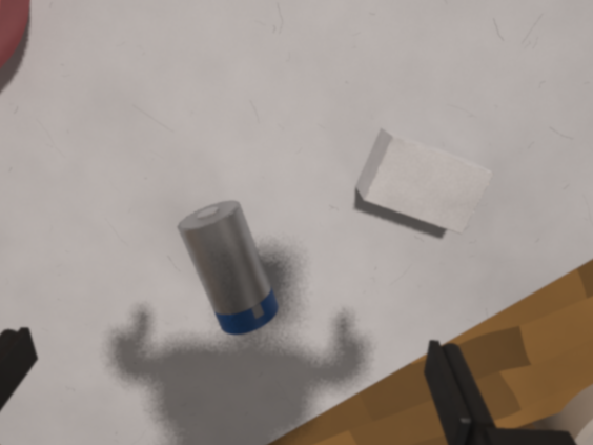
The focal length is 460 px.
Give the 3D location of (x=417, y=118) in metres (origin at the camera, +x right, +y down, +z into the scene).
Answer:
(0.059, -0.051, 0.230)

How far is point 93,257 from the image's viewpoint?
24.8 cm

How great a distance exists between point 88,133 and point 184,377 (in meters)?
0.154

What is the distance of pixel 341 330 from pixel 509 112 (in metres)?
0.146

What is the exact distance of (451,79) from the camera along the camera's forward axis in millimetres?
224

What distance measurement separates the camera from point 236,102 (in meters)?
0.223

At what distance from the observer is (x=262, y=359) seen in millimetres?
277

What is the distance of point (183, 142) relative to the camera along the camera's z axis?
0.749 feet

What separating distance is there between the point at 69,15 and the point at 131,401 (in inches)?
8.76

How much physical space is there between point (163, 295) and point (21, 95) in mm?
126

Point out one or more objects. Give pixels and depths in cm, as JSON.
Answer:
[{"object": "battery", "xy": [229, 267], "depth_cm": 21.8}]

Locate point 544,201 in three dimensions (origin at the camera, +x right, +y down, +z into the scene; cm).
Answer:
(12.8, -1.1, 24.8)

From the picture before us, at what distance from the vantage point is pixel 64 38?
0.684 ft

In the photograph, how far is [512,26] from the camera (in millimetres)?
217

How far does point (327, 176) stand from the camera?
0.781 ft
